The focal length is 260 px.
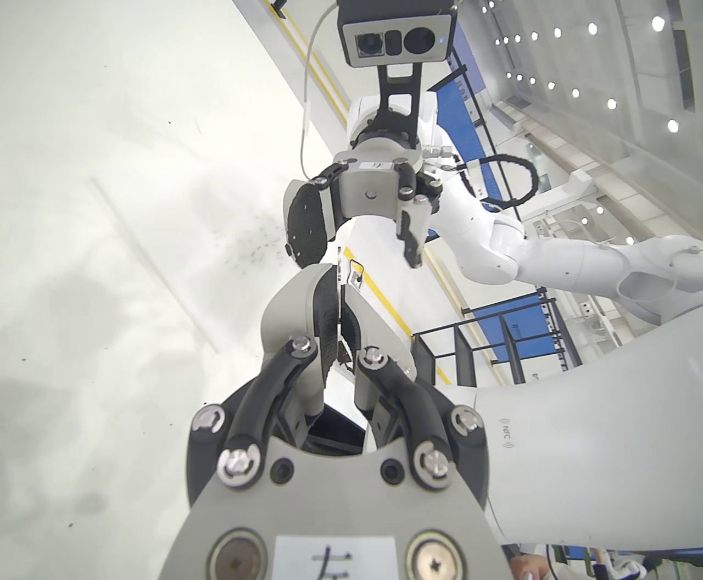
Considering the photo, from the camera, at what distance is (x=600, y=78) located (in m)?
3.565

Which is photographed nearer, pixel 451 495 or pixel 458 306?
pixel 451 495

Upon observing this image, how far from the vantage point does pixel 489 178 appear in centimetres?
281.8

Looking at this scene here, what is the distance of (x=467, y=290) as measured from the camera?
411.4 centimetres

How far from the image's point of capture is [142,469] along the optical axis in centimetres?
19.1

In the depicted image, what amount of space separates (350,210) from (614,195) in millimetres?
5999

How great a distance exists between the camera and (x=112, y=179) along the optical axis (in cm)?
22.9

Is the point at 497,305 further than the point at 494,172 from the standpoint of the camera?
Yes

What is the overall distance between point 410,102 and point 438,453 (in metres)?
0.265

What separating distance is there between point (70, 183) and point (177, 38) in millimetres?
292

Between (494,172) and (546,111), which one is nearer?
(494,172)

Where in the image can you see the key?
(339,267)

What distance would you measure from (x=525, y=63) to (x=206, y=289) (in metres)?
7.945

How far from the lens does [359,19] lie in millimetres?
137

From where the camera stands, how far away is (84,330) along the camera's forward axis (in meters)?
0.186

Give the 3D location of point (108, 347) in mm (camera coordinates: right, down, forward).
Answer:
(-182, 44, 196)

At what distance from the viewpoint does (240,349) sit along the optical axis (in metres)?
0.292

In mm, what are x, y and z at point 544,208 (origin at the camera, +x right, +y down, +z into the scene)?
(3729, -1504, 4679)
